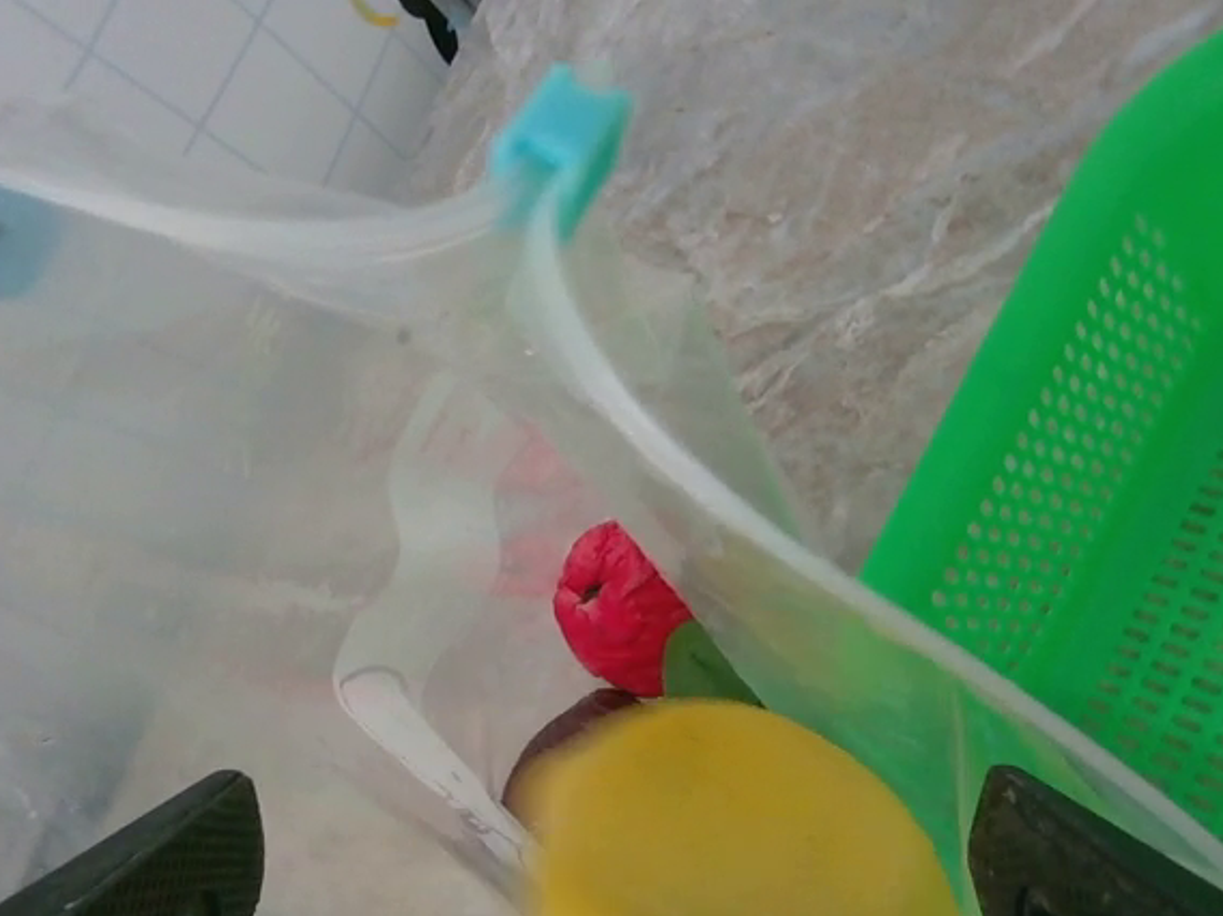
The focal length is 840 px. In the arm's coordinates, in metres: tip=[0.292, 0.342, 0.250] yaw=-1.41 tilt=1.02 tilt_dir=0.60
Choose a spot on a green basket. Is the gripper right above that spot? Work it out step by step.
Green basket: at (1077, 534)
Where the gripper would land: (1024, 861)
Offset right in the image: about 0.039 m
Offset up in the image: about 0.097 m
Image right, in the arm's axes = (cos(yaw), sin(yaw)) = (cos(-1.41), sin(-1.41)) = (0.160, -0.987)
Image up, in the arm's axes = (-sin(yaw), cos(yaw)) = (0.987, 0.160)
Move = offset right * image right + offset up * image up = 0.039 * (0.160, -0.987) + 0.097 * (0.987, 0.160) = (0.102, -0.023) m
New position = tip + move = (0.292, 0.342) + (0.102, -0.023) = (0.394, 0.319) m
Distance to move = sqrt(0.102^2 + (-0.023)^2) = 0.105 m
Lined up (within 0.02 m)? 0.105 >= 0.02, so no
